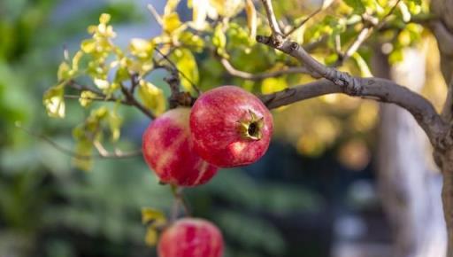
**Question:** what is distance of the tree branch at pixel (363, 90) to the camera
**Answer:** 106.6 cm

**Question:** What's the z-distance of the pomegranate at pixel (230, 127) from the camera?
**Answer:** 101.5 cm

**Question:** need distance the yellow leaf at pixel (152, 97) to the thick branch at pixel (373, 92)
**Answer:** 30.2 cm

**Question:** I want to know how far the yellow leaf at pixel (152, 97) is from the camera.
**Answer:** 127.1 cm

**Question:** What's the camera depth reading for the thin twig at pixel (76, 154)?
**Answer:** 135.2 cm

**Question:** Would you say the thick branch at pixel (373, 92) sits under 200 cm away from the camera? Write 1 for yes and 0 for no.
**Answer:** 1

